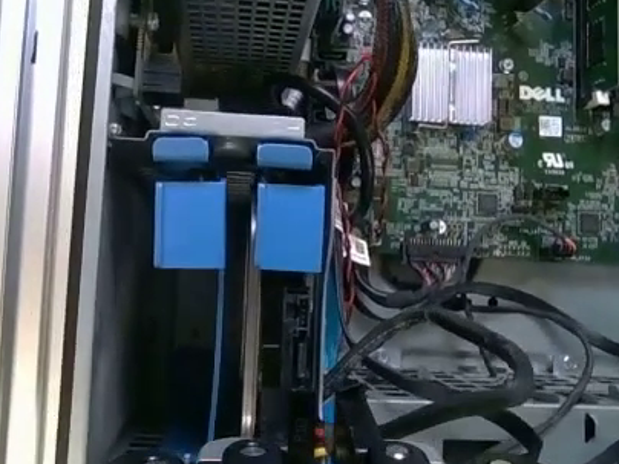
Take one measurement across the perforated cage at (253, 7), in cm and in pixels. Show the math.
Actual size ≈ 4.9 cm
Endpoints: (181, 3), (314, 12)
Apparent size = sqrt((314 - 181)^2 + (12 - 3)^2) = 133 px
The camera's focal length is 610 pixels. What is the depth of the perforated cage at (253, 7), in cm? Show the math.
Distance from the camera = focal length * actual size / apparent size = 610 * 4.9 / 133 = 22.5 cm
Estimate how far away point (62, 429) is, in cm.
16.3
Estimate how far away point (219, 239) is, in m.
0.182
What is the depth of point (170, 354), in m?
0.310
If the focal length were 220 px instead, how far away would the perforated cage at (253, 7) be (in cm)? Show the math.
Distance from the camera = focal length * actual size / apparent size = 220 * 4.9 / 133 = 8.1 cm
